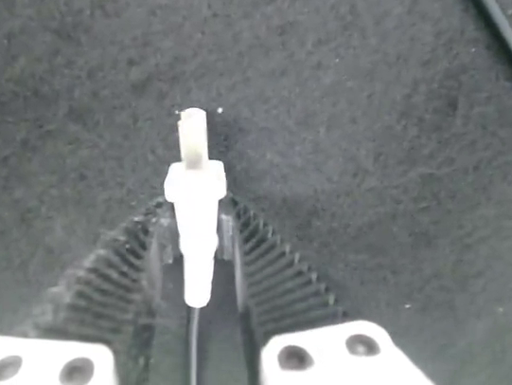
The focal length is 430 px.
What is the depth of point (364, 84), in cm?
12.1
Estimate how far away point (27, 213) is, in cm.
12.3
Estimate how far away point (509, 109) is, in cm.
12.6
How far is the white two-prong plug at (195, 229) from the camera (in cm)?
12.1
